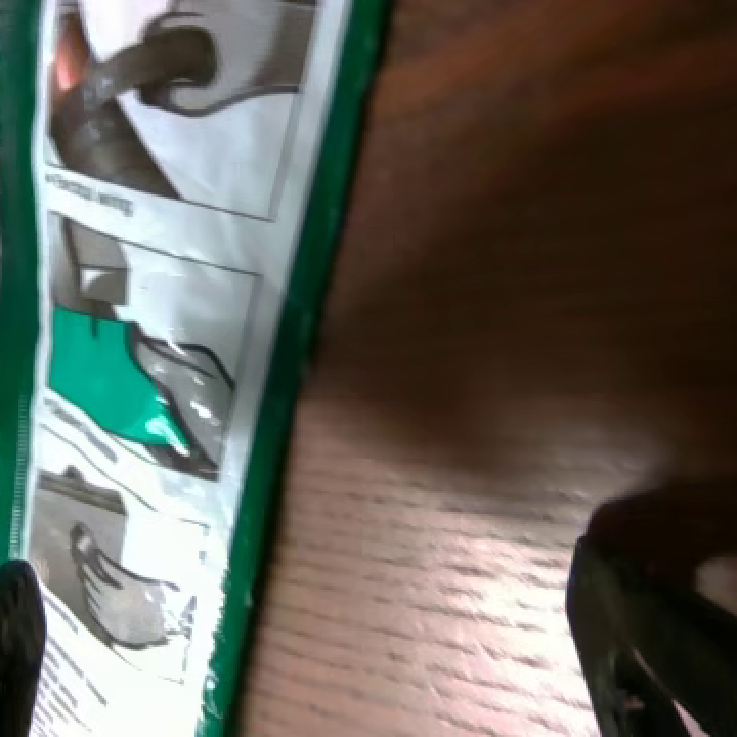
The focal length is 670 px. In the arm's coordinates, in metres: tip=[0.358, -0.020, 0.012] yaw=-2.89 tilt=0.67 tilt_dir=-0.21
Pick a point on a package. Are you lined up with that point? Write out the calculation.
Package: at (177, 105)
Going straight down, the gripper lands at: (383, 542)
Error right in the picture ≈ -0.033 m
Error up in the picture ≈ 0.076 m
Picture right, in the arm's axes = (cos(yaw), sin(yaw)) = (cos(-2.89), sin(-2.89)) = (-0.969, -0.249)
Picture up, in the arm's axes = (-sin(yaw), cos(yaw)) = (0.249, -0.969)
Move = error right × picture right + error up × picture up = -0.033 × (-0.969, -0.249) + 0.076 × (0.249, -0.969) = (0.051, -0.065) m
Goal = tip + move = (0.358, -0.020) + (0.051, -0.065) = (0.409, -0.085) m
Length of the move = √(0.051² + (-0.065)²) = 0.083 m
Lined up (within 0.02 m)? 0.083 ≥ 0.02, so no
